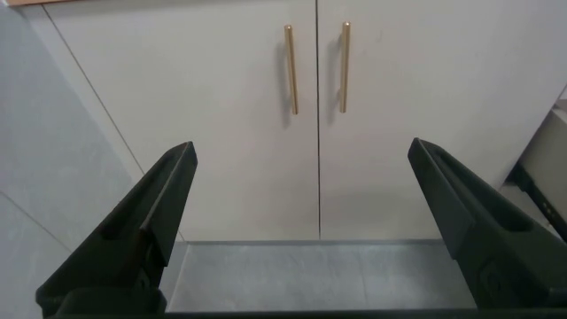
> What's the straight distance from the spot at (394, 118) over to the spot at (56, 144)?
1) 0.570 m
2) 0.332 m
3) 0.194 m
1) 0.570 m
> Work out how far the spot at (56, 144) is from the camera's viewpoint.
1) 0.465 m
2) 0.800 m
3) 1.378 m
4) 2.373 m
1) 0.465 m
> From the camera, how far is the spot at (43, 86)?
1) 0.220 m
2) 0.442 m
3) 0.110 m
2) 0.442 m
